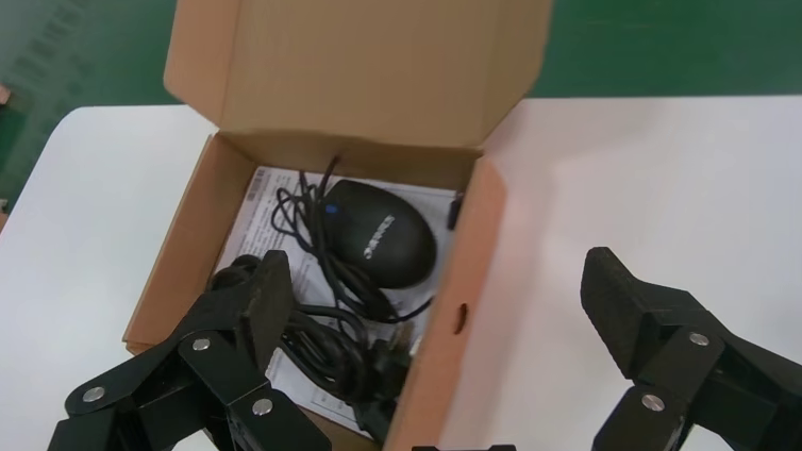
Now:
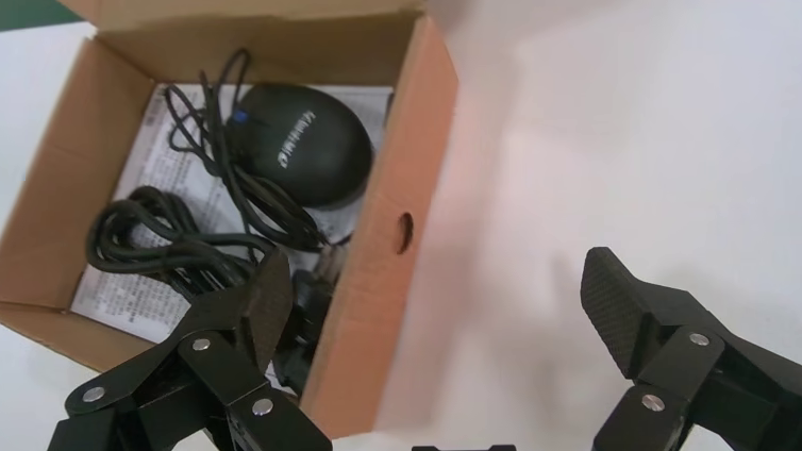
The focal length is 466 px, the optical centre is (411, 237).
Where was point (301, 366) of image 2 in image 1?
[379, 418]
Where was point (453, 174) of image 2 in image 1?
[500, 267]
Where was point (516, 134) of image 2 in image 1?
[552, 239]
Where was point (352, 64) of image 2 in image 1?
[422, 173]
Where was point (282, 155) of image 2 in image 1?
[368, 250]
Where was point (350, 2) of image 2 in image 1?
[426, 135]
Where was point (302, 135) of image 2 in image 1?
[384, 234]
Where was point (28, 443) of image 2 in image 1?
out of view
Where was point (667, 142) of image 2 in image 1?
[673, 258]
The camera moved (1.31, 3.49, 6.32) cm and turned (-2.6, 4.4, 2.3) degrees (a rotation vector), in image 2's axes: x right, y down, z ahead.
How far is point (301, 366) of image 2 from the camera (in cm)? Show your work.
In image 1: (379, 418)
Lens distortion: small
Corrected for the turn = (379, 418) rotated by (2.6, -4.4, -2.3) degrees = (350, 397)
Disparity in x = 350 − 301 = 49 px
Pixels from centre = 350 − 411 = -61 px
Depth = (focal length × move right − pixels from centre × move ahead) ÷ disparity = (466 × 1.31 − (-61) × 6.32) ÷ 49 = (610.46 − (-385.52)) ÷ 49 = 995.98 ÷ 49 = 20.3 cm
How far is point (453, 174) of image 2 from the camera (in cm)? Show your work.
In image 1: (500, 267)
Lens distortion: small
Corrected for the turn = (500, 267) rotated by (2.6, -4.4, -2.3) degrees = (464, 243)
Disparity in y = 243 − 174 = 69 px
Pixels from centre = 243 − 237 = 6 px
Depth = (focal length × move down − pixels from centre × move ahead) ÷ disparity = (466 × 3.49 − 6 × 6.32) ÷ 69 = (1626.34 − 37.92) ÷ 69 = 1588.42 ÷ 69 = 23.0 cm
